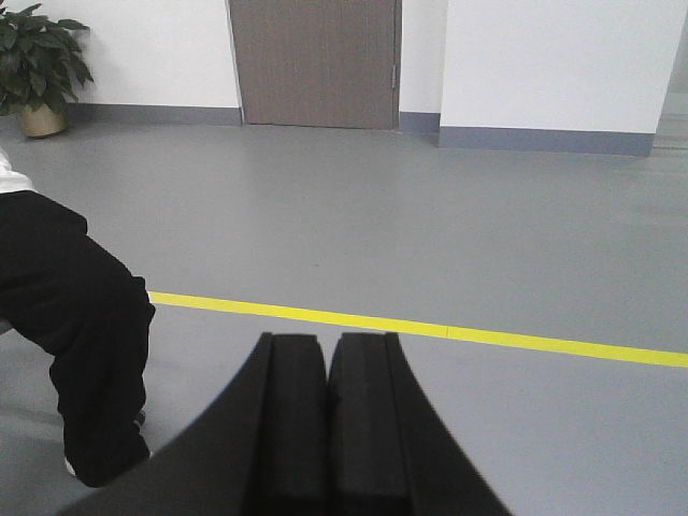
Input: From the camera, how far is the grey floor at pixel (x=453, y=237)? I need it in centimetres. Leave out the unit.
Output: 190.8
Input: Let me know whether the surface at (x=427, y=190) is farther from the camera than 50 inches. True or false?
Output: True
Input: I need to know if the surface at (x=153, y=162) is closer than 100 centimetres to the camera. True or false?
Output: False
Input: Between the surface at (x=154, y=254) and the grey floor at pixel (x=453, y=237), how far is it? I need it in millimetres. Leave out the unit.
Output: 1076
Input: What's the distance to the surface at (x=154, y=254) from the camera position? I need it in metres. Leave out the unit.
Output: 1.916
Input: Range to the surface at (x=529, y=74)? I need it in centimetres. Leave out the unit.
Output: 243.6
